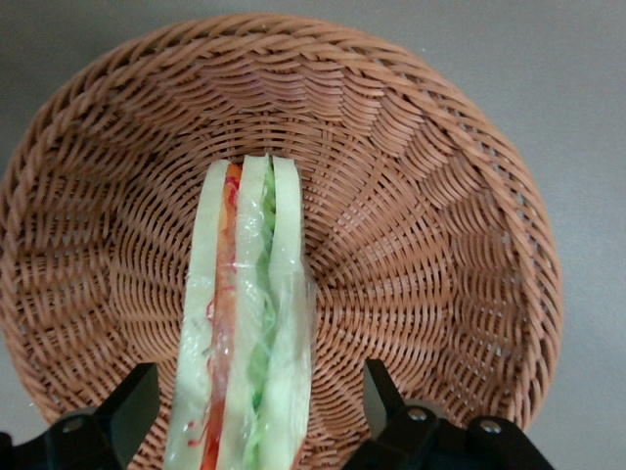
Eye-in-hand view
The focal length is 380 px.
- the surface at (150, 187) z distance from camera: 22 cm
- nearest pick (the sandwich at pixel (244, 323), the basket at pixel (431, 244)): The sandwich
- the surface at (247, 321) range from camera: 15 cm
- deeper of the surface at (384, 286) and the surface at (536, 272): The surface at (384, 286)
